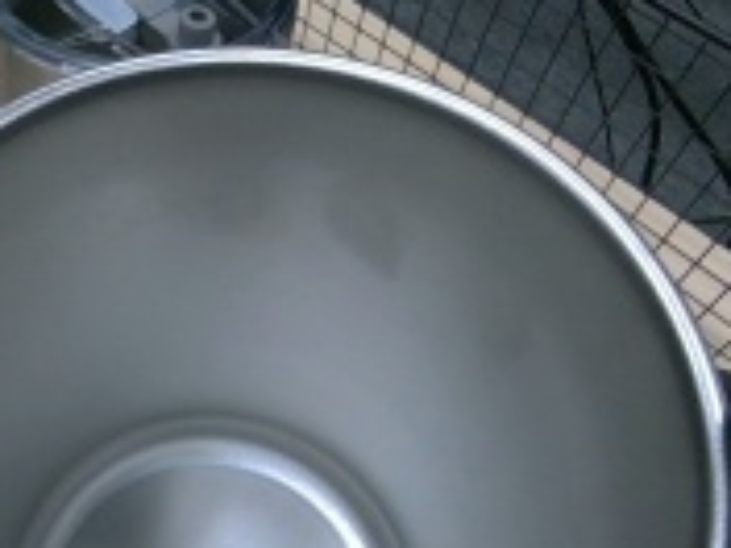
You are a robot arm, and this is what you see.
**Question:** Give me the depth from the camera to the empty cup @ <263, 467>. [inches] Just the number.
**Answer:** 4.9

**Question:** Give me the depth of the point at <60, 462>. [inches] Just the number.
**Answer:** 4.5

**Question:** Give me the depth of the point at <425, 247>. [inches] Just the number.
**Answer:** 4.3

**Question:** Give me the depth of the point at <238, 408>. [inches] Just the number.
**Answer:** 5.0

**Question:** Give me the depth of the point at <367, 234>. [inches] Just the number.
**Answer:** 4.4

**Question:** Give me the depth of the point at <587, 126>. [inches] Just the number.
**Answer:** 55.6

